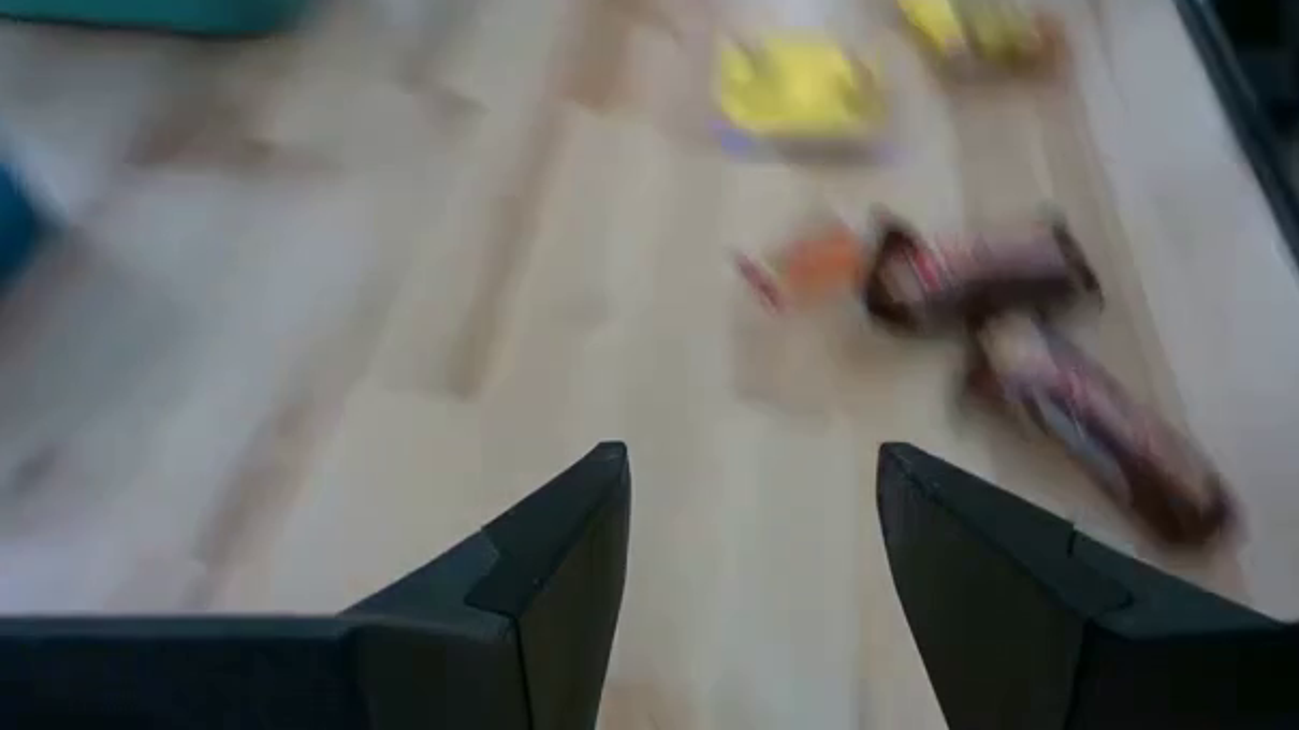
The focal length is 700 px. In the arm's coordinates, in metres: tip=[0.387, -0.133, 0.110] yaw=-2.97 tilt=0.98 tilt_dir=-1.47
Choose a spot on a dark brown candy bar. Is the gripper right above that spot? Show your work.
Dark brown candy bar: at (1033, 374)
Going straight down, the gripper lands at: (690, 644)
Offset right in the picture ≈ 0.113 m
Offset up in the picture ≈ 0.081 m
Picture right, in the arm's axes = (cos(yaw), sin(yaw)) = (cos(-2.97), sin(-2.97)) = (-0.985, -0.171)
Picture up, in the arm's axes = (-sin(yaw), cos(yaw)) = (0.171, -0.985)
Move = offset right × picture right + offset up × picture up = 0.113 × (-0.985, -0.171) + 0.081 × (0.171, -0.985) = (-0.097, -0.099) m
Target = tip + move = (0.387, -0.133) + (-0.097, -0.099) = (0.290, -0.232) m
Length of the move = √((-0.097)² + (-0.099)²) = 0.139 m
Lined up (within 0.02 m)? 0.139 ≥ 0.02, so no
